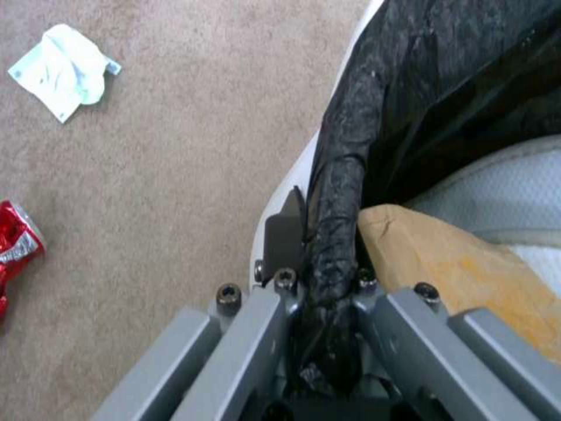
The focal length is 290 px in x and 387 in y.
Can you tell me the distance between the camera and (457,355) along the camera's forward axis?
0.066m

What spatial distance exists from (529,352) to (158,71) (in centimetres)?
48.3

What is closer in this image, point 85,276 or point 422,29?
point 422,29

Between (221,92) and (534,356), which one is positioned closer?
(534,356)

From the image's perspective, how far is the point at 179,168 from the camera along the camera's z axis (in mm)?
401

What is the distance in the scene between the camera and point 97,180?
37.4 cm

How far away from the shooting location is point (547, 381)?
2.42 inches

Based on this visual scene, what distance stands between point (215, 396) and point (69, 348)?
0.348m

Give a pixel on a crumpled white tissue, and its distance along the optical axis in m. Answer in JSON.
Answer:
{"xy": [61, 70], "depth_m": 0.390}

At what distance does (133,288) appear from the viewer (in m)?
0.347

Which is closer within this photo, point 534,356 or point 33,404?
point 534,356

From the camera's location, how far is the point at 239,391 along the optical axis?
64mm

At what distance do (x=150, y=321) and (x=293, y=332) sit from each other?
299 mm

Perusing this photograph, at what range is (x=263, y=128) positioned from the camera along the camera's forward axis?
44.6cm

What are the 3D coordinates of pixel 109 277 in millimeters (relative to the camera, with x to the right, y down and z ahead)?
(-205, 61, 345)

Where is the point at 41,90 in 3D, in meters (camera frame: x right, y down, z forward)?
(-0.326, -0.123, 0.389)

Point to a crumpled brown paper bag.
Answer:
(456,264)

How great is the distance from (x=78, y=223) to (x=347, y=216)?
14.70 inches

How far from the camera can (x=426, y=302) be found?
91mm
